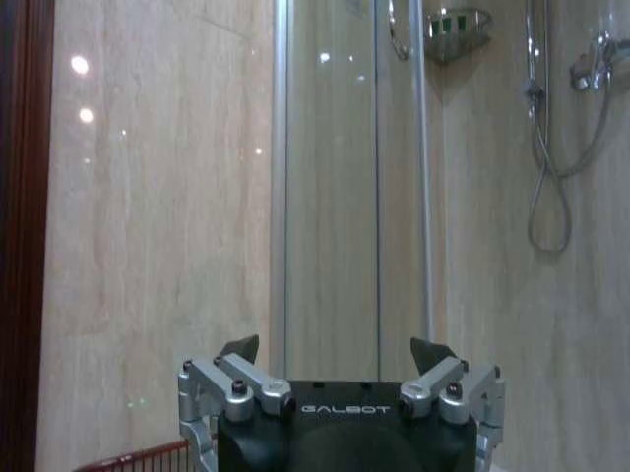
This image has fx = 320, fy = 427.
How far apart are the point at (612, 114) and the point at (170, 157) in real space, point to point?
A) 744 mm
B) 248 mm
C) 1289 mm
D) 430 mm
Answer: C)
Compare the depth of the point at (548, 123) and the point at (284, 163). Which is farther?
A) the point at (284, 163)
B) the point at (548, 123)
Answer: B)
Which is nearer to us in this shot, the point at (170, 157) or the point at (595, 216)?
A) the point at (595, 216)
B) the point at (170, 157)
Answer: B)
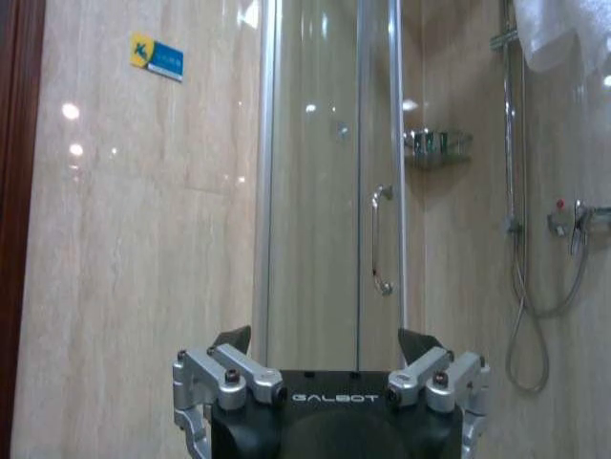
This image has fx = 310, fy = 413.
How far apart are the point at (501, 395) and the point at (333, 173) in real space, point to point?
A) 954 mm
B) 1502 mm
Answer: A)
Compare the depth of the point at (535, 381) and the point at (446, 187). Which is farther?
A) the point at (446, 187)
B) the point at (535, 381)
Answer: A)
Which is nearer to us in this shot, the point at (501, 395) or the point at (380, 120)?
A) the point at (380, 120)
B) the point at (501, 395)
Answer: A)
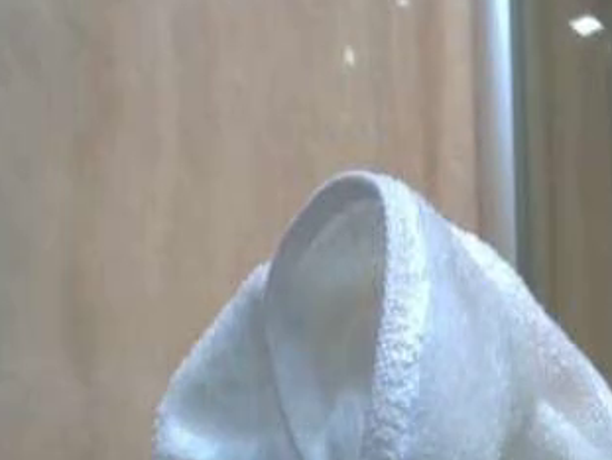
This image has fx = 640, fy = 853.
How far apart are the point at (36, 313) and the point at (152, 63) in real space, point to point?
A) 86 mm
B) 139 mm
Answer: B)
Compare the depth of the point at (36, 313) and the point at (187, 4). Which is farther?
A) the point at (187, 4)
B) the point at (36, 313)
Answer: A)
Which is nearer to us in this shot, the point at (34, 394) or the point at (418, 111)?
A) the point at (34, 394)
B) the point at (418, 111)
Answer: A)
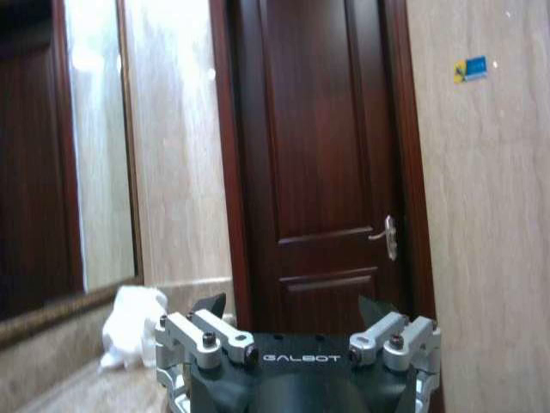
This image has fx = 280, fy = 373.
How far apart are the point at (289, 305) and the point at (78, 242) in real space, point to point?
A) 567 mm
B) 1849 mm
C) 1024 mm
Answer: C)
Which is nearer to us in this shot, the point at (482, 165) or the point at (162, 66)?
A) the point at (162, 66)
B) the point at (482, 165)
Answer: B)
